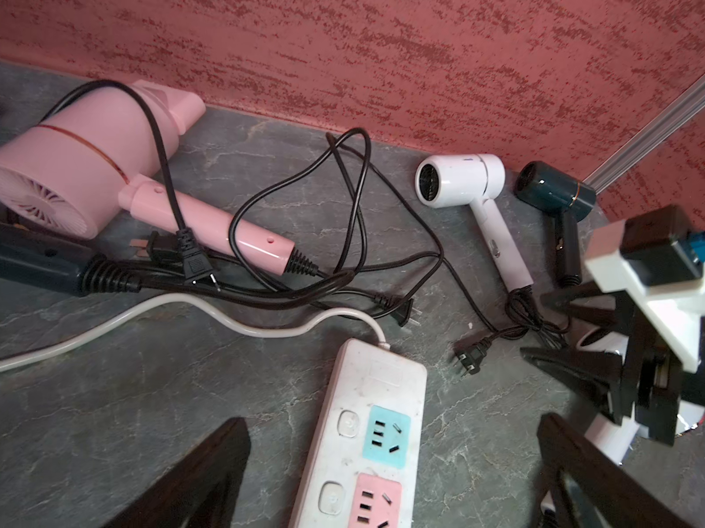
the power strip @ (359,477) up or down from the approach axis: down
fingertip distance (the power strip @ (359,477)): 0.143 m
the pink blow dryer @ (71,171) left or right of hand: left
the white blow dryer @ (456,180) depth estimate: 0.384 m
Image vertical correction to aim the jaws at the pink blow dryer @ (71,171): up
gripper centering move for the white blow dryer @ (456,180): right: 0.082 m and up: 0.003 m
